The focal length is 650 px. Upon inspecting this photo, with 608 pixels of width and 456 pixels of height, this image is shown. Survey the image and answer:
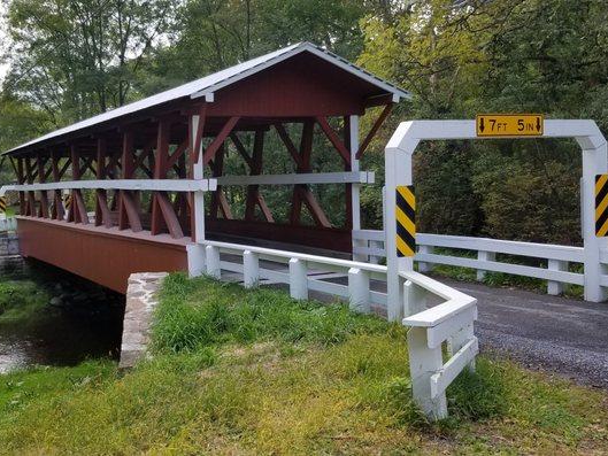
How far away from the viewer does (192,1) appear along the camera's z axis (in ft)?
98.4

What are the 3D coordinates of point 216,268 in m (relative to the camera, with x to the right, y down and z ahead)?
(-1.31, 0.60, 9.70)

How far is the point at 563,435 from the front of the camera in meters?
4.07

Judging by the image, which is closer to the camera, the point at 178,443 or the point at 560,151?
the point at 178,443

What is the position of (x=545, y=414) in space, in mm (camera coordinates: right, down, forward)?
(1602, 1237, 4353)

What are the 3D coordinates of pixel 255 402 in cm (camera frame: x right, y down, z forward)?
(-34, 121, 451)

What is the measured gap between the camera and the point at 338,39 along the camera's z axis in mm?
24926

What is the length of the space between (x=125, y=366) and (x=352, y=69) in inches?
252

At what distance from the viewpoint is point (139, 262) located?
1187 cm

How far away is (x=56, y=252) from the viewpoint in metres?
17.7

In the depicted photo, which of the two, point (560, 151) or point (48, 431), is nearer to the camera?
point (48, 431)

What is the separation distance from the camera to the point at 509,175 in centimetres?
1197

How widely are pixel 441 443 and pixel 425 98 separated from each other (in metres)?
11.8

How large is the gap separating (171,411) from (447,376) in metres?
1.89

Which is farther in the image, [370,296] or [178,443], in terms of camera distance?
[370,296]

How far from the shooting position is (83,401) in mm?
5165

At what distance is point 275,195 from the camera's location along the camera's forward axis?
21.6 metres

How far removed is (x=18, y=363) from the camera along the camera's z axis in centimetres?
1244

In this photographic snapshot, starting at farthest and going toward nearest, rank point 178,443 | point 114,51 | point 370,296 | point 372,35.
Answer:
point 114,51 → point 372,35 → point 370,296 → point 178,443

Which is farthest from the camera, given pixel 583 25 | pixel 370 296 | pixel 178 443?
pixel 583 25

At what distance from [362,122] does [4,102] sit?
27.0m

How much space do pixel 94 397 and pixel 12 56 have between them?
34.0m

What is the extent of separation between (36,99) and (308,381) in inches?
1397
